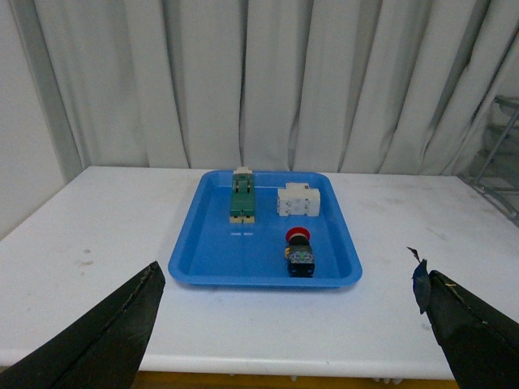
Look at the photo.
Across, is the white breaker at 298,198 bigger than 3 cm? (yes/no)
yes
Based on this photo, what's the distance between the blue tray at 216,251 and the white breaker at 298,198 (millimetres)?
roughly 175 mm
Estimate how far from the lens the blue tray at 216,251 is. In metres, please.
It's about 0.512 m away.
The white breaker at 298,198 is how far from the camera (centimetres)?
Maybe 58.4 cm.
